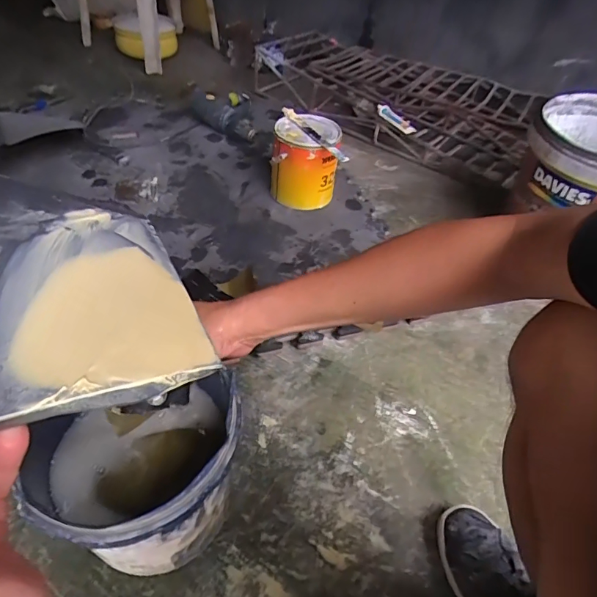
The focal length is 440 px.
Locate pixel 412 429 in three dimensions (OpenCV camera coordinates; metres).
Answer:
(0.189, 0.217, 0.732)

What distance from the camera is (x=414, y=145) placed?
1.342 metres

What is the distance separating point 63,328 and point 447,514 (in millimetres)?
567

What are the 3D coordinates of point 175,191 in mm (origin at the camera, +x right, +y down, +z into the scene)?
(-307, -267, 1102)

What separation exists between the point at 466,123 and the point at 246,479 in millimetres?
1304

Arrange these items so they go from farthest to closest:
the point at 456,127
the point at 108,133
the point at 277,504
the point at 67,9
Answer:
the point at 67,9 > the point at 456,127 > the point at 108,133 > the point at 277,504

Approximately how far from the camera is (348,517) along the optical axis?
0.626 m

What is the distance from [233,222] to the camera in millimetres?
1039

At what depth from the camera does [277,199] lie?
1.109m

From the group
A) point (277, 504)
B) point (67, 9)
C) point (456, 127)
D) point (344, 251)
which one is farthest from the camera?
point (67, 9)

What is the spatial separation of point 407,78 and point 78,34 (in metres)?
1.406

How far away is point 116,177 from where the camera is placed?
3.648ft

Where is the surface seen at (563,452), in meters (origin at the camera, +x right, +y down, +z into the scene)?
(0.181, 0.105, 0.300)

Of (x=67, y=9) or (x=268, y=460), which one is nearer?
(x=268, y=460)

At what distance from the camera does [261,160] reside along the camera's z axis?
1224 millimetres

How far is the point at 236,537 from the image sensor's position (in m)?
0.597

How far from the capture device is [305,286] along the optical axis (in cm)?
40.9

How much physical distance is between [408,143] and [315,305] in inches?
43.03

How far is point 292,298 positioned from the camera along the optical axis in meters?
0.409

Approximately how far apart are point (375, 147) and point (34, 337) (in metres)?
1.311

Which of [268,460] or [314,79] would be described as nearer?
[268,460]

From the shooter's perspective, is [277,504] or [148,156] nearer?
[277,504]

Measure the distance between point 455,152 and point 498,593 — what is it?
114.0 cm
